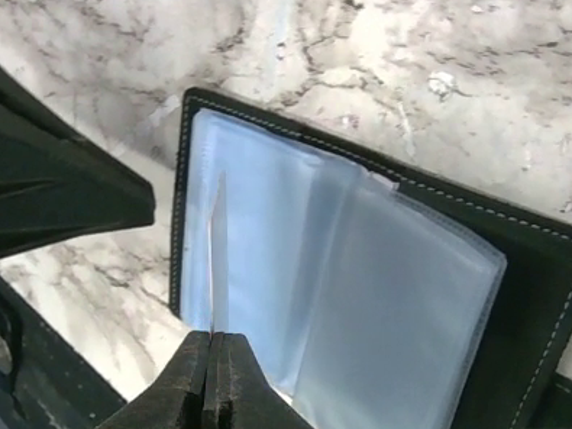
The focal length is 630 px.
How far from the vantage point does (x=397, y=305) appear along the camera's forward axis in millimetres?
187

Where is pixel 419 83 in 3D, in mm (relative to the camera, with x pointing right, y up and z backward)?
(38, 38, -190)

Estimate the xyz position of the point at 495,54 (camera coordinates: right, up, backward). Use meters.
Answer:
(0.055, 0.042, -0.174)

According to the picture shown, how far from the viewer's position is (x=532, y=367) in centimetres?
17.6

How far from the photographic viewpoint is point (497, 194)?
18.0cm

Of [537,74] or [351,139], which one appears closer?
[537,74]

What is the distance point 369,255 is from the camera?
198 mm

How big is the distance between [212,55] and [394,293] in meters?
0.116

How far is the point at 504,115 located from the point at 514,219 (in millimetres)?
29

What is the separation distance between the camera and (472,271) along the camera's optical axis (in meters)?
0.164

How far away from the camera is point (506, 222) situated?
6.73 inches

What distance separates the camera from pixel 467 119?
18.2 centimetres

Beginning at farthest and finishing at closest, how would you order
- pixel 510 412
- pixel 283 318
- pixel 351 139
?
pixel 283 318
pixel 351 139
pixel 510 412

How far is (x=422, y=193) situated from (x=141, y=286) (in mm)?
168

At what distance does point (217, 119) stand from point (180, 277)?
0.075 metres

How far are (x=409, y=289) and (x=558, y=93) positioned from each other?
0.064 meters

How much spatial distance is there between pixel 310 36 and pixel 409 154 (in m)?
0.052

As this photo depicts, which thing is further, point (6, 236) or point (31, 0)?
point (31, 0)

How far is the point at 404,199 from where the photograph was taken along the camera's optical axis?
0.188m

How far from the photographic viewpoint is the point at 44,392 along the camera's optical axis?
40.6 cm

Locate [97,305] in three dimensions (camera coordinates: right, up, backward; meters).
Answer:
(-0.104, -0.050, -0.336)

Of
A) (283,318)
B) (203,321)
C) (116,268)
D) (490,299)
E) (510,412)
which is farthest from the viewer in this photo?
(116,268)

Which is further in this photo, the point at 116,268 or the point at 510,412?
the point at 116,268
